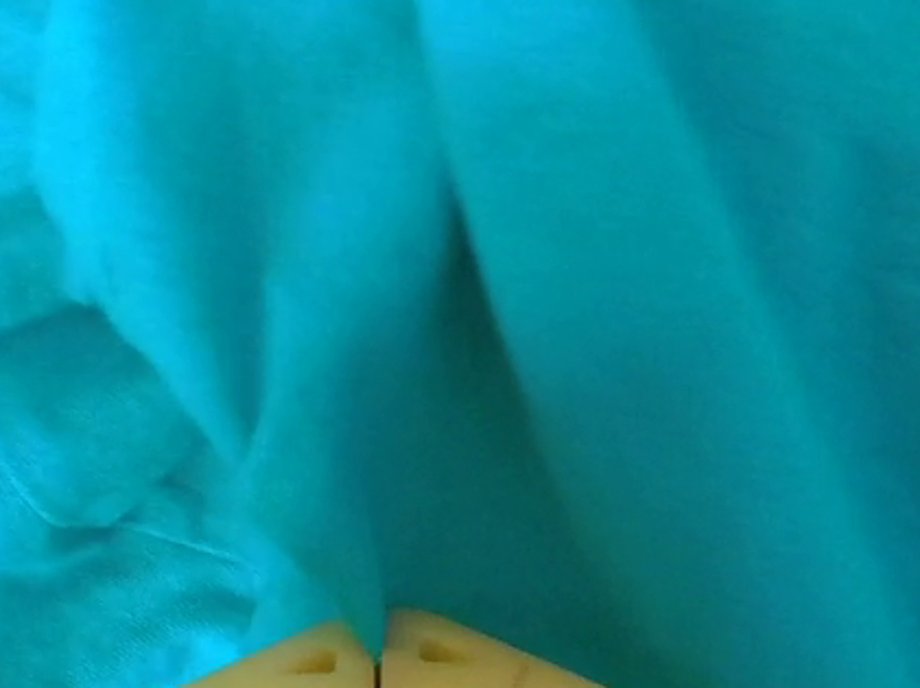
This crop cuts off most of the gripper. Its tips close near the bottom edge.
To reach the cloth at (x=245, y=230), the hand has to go left.
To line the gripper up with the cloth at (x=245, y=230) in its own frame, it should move 0.02 meters to the left and 0.04 meters up.
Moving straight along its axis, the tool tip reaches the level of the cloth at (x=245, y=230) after 0.03 meters.
